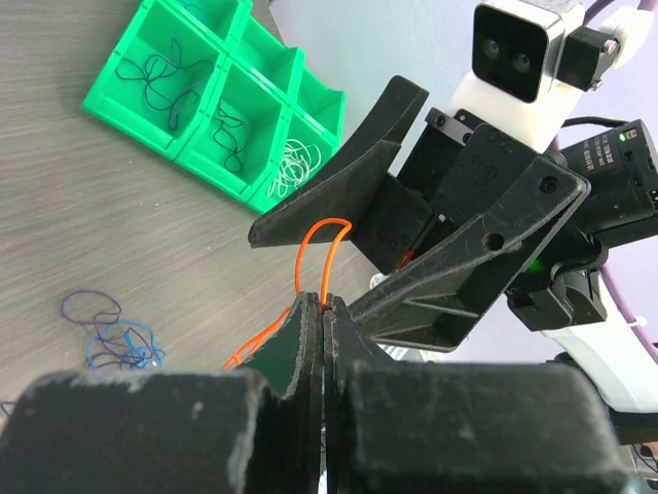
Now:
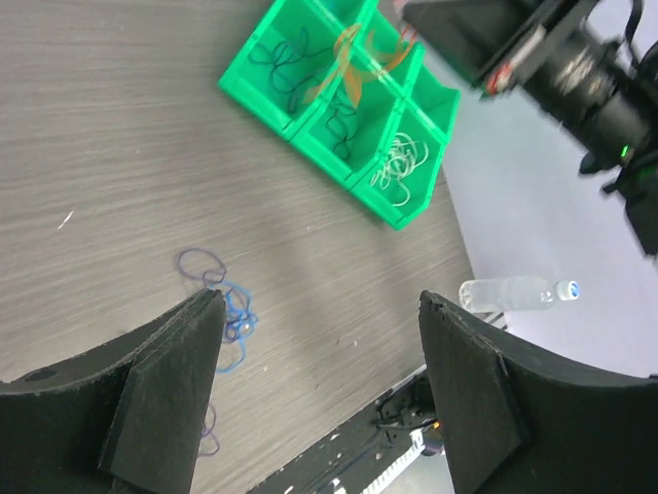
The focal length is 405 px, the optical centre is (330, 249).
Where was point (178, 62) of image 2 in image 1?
[28, 84]
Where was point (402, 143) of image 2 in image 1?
[295, 149]
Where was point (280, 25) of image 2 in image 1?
[147, 37]
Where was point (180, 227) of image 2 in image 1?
[59, 270]
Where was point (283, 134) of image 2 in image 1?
[166, 153]
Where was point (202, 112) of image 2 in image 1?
[67, 139]
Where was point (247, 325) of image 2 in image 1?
[154, 362]
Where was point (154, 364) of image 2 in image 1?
on the gripper
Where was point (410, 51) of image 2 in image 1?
[291, 57]
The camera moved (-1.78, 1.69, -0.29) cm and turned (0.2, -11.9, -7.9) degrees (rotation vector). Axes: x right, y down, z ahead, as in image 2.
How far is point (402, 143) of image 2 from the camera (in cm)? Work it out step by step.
Same point in image 1: (295, 149)
Lens distortion: small
Corrected for the turn = (295, 149) rotated by (-0.2, 11.9, 7.9) degrees = (393, 152)
Shift in x = 393 - 402 = -9 px, too small to triangulate
Depth by eye ~ 72.9 cm
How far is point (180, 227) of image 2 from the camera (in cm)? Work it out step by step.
Same point in image 1: (59, 270)
Lens distortion: small
Corrected for the turn = (59, 270) rotated by (-0.2, 11.9, 7.9) degrees = (167, 241)
Shift in y = 241 - 227 = 14 px
Pixels from centre = 241 - 249 = -8 px
Depth = (focal length * move down - pixels from centre * move ahead) / shift = (405 * 1.69 - (-8) * (-0.29)) / 14 = (684.45 - 2.32) / 14 = 682.13 / 14 = 48.7 cm
